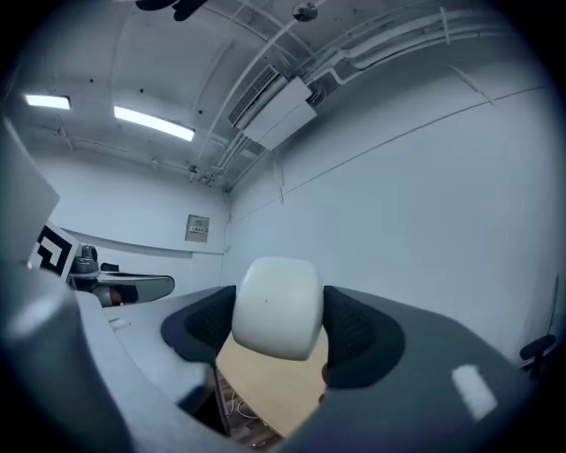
Please estimate how far pixel (187, 242) lies from pixel (324, 125).
[A] 18.7ft
[B] 9.2ft
[C] 2.2ft
[D] 4.6ft
Answer: [B]
How much is the distance from pixel (244, 189) to pixel (293, 152)?
[A] 5.8ft
[B] 4.0ft
Answer: [B]
Find the distance between pixel (312, 254) and pixel (216, 151).
[A] 7.3ft
[B] 11.4ft
Answer: [A]
How far back from the lens is pixel (244, 189)?
[A] 2.2ft
[B] 8.1ft
[C] 15.4ft
[D] 4.3ft
Answer: [B]
Would you say pixel (312, 254) lies more than 7ft from where the camera is?
[A] Yes
[B] No
Answer: [B]
